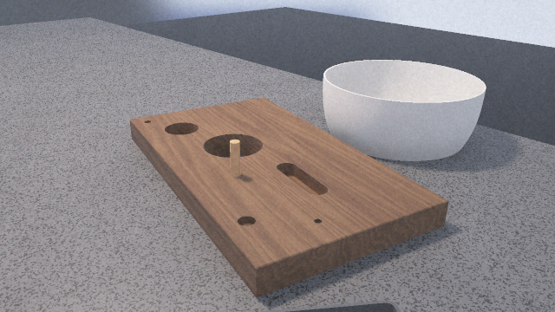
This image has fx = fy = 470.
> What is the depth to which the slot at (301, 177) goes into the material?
8 mm
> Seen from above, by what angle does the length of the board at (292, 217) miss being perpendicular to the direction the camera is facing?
60°
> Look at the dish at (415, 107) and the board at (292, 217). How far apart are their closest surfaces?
14 mm
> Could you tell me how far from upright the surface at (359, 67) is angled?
1°
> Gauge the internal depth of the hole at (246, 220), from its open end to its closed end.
4 mm
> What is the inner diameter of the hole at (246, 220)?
9 mm
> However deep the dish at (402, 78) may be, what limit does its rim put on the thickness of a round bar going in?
122 mm
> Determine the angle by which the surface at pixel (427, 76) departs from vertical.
2°
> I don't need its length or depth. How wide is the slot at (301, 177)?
13 mm
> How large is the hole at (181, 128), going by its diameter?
25 mm
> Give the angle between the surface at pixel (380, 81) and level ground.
84°
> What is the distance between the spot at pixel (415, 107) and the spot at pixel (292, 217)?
133 mm
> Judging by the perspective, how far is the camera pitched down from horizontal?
25°
